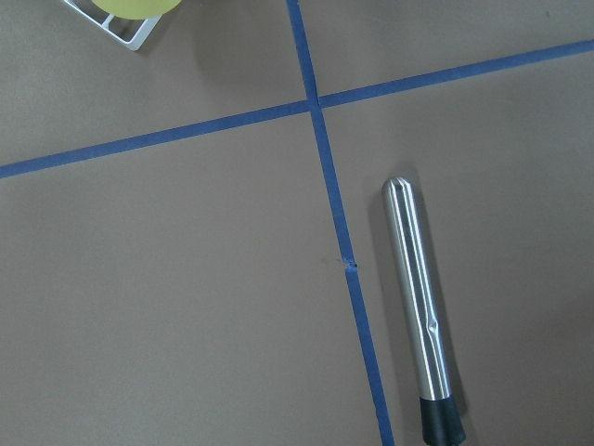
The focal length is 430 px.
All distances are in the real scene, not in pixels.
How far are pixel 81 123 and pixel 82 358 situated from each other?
0.642 ft

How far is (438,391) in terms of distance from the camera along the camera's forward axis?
0.34 metres

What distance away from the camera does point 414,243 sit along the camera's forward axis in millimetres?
344

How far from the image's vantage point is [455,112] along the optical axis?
14.06 inches

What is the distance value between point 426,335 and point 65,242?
0.997 ft

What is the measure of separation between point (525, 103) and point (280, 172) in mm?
211

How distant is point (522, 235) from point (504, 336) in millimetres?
84

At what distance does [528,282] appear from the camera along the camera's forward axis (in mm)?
355

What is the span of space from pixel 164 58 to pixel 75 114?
88 mm

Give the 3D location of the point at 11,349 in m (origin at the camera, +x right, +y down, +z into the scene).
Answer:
(-0.238, 0.104, 0.358)

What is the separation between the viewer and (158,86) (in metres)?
0.36

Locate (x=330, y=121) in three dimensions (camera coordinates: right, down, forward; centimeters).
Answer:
(2.8, -8.6, 35.8)

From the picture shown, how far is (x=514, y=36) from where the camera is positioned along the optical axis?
357 mm

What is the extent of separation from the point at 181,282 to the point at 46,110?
183 mm

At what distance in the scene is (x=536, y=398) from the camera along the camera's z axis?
0.35 m

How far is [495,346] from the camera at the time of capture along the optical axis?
35.4 centimetres

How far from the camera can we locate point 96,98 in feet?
1.18

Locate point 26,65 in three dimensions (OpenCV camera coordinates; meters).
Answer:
(-0.228, -0.134, 0.361)
